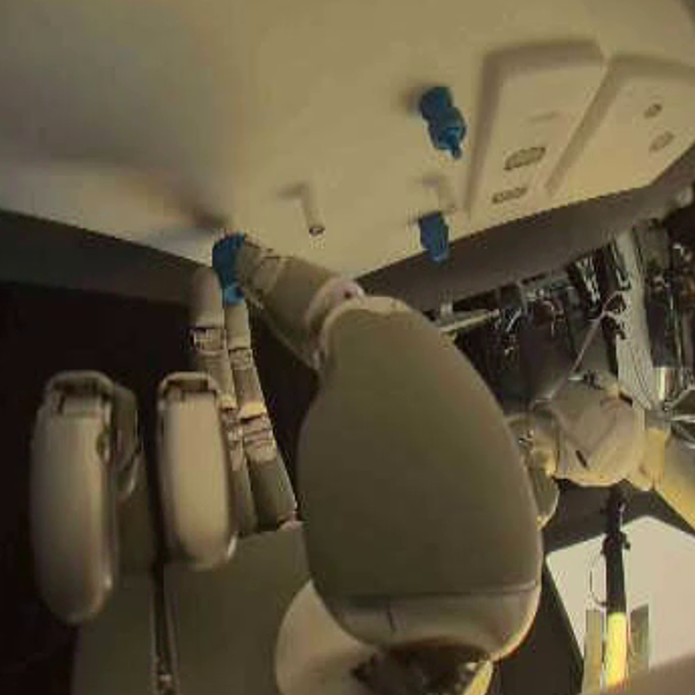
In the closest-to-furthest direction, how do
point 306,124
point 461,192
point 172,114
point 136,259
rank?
1. point 172,114
2. point 306,124
3. point 136,259
4. point 461,192

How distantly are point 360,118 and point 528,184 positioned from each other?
136mm

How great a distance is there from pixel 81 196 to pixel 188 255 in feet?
0.232

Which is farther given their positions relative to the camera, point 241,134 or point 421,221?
point 421,221

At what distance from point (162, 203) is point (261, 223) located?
0.175 ft

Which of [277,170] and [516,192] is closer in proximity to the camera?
[277,170]

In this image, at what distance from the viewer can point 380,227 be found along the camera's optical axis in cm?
18.1

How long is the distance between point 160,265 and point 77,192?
0.252 ft

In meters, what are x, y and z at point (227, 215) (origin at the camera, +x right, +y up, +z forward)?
(-0.055, 0.051, 0.116)

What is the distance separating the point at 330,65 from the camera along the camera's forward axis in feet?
0.218

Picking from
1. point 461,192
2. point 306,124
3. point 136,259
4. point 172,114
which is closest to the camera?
point 172,114

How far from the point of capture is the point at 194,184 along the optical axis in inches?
3.53

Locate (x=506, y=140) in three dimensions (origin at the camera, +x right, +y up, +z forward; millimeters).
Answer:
(80, 81, 110)

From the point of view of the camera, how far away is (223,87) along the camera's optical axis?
0.060 meters

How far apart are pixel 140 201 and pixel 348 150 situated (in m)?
0.087

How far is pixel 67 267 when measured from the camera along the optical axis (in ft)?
0.305

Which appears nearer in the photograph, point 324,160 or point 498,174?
point 324,160

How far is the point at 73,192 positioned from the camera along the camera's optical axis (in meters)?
0.059

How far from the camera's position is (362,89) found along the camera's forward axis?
7.8cm

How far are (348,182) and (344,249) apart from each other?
7.5 cm

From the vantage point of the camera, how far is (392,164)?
0.396 feet

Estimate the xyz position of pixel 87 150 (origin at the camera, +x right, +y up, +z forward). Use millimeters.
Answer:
(-78, 52, 51)

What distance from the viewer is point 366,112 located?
3.46 inches
